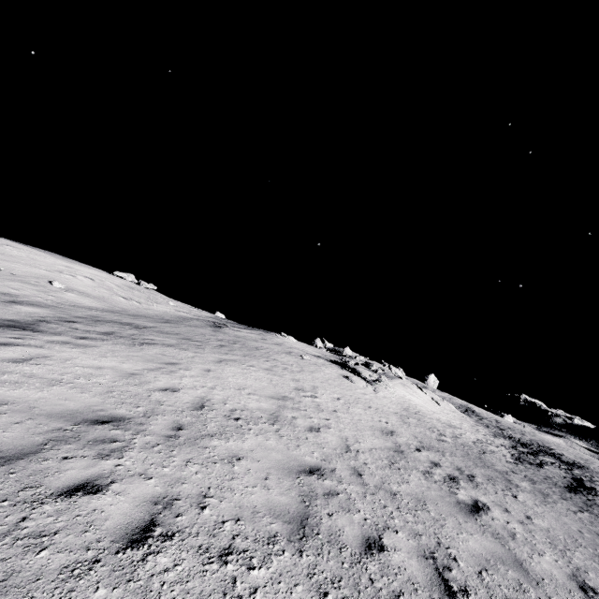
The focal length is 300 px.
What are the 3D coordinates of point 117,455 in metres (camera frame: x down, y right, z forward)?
(2.46, -2.87, 4.72)

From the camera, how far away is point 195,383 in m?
8.92

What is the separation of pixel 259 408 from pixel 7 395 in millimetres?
5511

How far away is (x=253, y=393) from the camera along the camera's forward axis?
9.75m

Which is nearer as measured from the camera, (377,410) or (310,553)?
(310,553)

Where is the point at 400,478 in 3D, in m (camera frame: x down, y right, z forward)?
(4.39, 2.46, 7.34)

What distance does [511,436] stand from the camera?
22984mm

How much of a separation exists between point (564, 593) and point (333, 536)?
4027 mm

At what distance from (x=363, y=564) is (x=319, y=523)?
818 millimetres

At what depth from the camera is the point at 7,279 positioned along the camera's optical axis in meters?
13.4

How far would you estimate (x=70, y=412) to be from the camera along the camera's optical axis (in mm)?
5512

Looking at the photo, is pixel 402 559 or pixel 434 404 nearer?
pixel 402 559

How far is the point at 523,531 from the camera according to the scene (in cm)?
666

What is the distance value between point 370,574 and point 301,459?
2.85 m

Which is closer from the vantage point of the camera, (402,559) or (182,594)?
(182,594)

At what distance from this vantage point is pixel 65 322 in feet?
36.0

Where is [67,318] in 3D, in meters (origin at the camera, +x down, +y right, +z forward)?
(0.74, -8.94, 11.56)

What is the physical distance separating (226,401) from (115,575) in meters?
5.52

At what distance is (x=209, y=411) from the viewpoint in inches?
296

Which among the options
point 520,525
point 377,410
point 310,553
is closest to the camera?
point 310,553

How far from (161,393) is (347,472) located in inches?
193

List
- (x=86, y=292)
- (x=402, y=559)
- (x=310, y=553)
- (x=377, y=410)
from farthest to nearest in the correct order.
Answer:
(x=86, y=292)
(x=377, y=410)
(x=402, y=559)
(x=310, y=553)

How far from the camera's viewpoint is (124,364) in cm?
855
